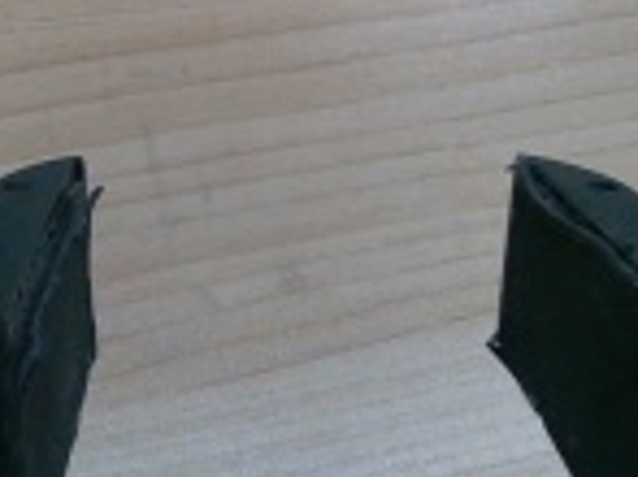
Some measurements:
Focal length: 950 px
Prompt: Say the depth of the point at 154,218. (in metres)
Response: 0.177 m

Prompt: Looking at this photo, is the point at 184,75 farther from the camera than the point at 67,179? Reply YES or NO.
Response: YES

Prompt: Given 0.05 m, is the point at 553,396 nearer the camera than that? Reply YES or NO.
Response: NO

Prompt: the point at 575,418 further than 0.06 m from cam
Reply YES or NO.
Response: YES

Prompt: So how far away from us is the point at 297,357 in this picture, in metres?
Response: 0.168 m

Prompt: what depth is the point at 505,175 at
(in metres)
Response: 0.196 m

